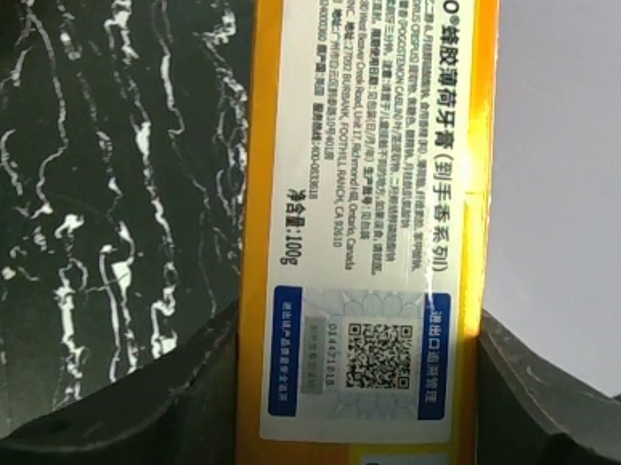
Give an estimate of the distance between the printed box near (369, 88) and pixel (8, 186). No need to be exact. Use a full sentence. -> A straight line from the printed box near (369, 88) to pixel (8, 186) would be 33cm long.
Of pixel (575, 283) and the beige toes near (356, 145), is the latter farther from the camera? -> I can't find the beige toes in this picture.
